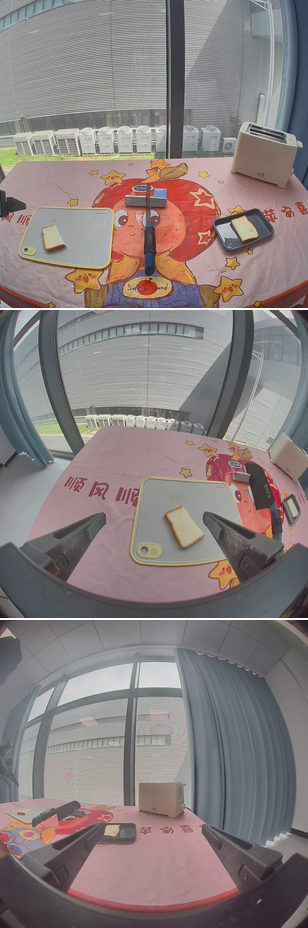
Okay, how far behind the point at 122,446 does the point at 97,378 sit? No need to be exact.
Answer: 25 cm.
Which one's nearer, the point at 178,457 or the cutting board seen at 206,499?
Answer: The cutting board seen at 206,499.
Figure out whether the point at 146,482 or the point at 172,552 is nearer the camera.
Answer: The point at 172,552.
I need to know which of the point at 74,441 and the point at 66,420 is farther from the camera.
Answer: The point at 74,441.
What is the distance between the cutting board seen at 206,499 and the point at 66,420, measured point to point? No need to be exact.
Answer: 134 cm.
